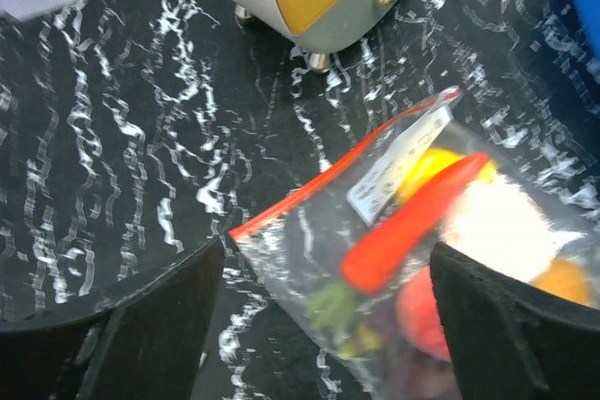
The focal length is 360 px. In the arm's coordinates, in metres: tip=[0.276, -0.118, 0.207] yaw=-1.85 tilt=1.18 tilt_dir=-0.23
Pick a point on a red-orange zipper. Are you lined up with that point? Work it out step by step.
Red-orange zipper: at (335, 169)
Where the gripper would land, going straight down: (349, 283)
Gap right in the image ~ -0.014 m
Gap up in the image ~ 0.114 m
Image right, in the arm's axes = (cos(yaw), sin(yaw)) = (cos(-1.85), sin(-1.85)) = (-0.276, -0.961)
Image up, in the arm's axes = (-sin(yaw), cos(yaw)) = (0.961, -0.276)
Move = gap right * image right + gap up * image up = -0.014 * (-0.276, -0.961) + 0.114 * (0.961, -0.276) = (0.113, -0.018) m
New position = tip + move = (0.276, -0.118) + (0.113, -0.018) = (0.389, -0.136) m
Length of the move = sqrt(0.113**2 + (-0.018)**2) = 0.114 m
Lined up (within 0.02 m)? 0.114 >= 0.02, so no
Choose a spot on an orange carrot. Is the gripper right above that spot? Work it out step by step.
Orange carrot: at (407, 226)
Where the gripper would land, going straight down: (349, 283)
Gap right in the image ~ 0.048 m
Gap up in the image ~ 0.041 m
Image right, in the arm's axes = (cos(yaw), sin(yaw)) = (cos(-1.85), sin(-1.85)) = (-0.276, -0.961)
Image up, in the arm's axes = (-sin(yaw), cos(yaw)) = (0.961, -0.276)
Move = gap right * image right + gap up * image up = 0.048 * (-0.276, -0.961) + 0.041 * (0.961, -0.276) = (0.026, -0.057) m
New position = tip + move = (0.276, -0.118) + (0.026, -0.057) = (0.302, -0.175) m
Length of the move = sqrt(0.026**2 + (-0.057)**2) = 0.063 m
Lined up (within 0.02 m)? 0.063 >= 0.02, so no
